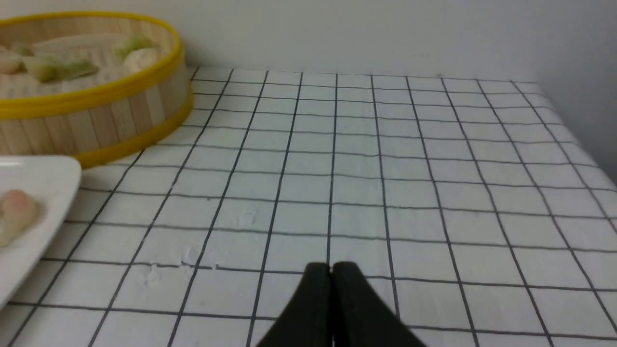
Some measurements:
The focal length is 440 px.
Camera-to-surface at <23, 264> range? Around 29.2 cm.
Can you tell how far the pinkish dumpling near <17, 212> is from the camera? Estimated at 33.5 cm.
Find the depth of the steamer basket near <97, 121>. It's about 39.1 cm away.
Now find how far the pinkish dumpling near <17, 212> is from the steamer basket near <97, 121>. Looks like 10.1 cm.
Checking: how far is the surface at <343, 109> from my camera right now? 52.1 cm or so.
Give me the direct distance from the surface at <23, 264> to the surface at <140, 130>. Approximately 17.1 cm.
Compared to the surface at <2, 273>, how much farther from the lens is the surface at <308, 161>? Roughly 12.6 cm.
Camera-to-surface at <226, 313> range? The camera is 28.3 cm from the surface at <226, 313>.
